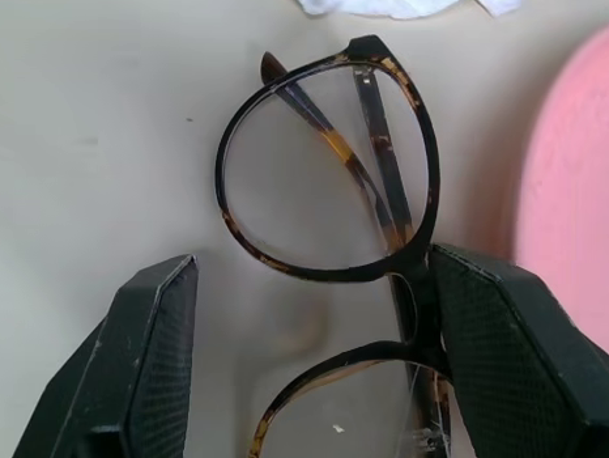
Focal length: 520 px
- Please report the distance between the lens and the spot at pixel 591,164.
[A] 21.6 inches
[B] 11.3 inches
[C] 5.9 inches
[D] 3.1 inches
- C
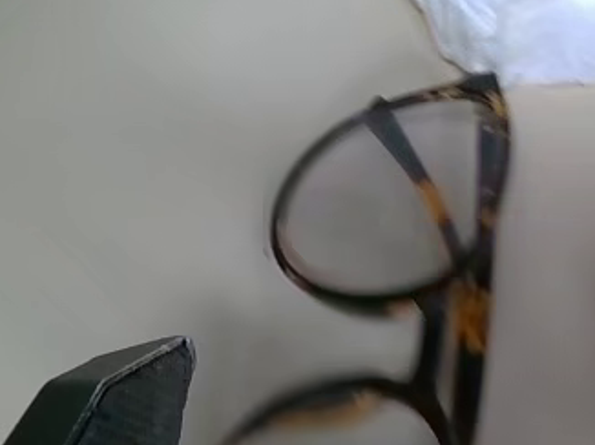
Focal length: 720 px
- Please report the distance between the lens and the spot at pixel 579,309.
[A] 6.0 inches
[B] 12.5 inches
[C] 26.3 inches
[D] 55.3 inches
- A
